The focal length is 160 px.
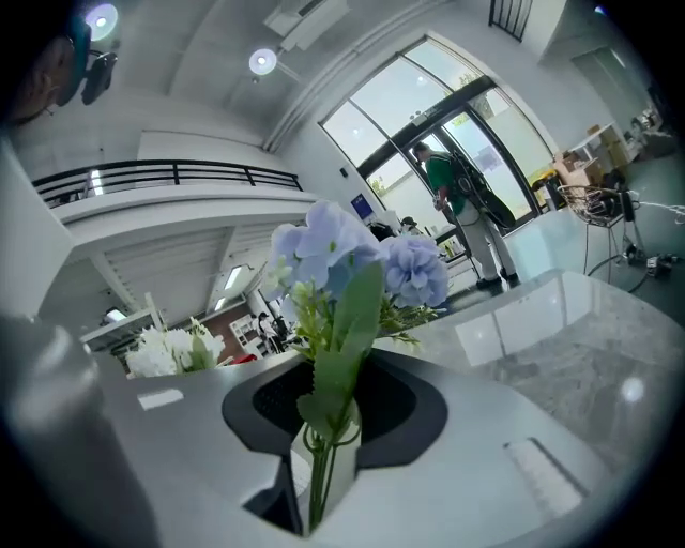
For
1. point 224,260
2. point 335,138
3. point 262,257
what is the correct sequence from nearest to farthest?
point 224,260
point 335,138
point 262,257

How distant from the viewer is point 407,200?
2.90 m

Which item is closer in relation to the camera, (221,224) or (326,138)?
(221,224)

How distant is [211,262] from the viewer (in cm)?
283.8

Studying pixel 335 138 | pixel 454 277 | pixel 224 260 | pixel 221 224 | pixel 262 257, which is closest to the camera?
pixel 221 224

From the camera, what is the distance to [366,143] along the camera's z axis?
289.1cm

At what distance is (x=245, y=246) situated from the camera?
326.2 cm

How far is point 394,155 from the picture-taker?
2.74 metres

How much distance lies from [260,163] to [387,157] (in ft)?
9.21

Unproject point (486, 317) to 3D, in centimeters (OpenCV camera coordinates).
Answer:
(33.5, 11.2, 28.6)

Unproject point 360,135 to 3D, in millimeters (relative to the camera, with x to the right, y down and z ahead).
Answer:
(444, -2866, 2892)

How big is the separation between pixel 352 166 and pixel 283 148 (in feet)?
7.16

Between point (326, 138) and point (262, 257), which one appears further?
point (262, 257)

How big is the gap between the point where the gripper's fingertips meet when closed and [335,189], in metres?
3.63

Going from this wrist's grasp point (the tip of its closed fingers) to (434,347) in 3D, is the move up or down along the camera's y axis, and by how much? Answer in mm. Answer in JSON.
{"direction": "down", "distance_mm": 132}

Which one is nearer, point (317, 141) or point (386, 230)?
point (386, 230)

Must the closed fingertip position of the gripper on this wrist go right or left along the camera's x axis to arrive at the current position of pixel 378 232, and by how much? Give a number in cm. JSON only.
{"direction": "right", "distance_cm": 70.2}

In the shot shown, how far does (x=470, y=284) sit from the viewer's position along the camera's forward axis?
175.5 cm

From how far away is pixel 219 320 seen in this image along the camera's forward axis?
185.28 inches

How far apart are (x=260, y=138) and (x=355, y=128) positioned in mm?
2383

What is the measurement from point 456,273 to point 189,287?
5.40 meters

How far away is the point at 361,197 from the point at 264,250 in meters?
2.81

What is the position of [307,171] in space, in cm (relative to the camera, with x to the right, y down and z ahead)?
(-75.8, -230.7, 348.9)

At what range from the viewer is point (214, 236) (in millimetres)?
2262

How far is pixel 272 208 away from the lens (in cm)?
237.8

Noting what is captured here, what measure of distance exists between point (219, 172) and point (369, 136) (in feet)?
9.80

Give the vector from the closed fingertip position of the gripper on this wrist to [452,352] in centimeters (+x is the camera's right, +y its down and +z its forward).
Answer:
(24.1, 12.2, 16.7)
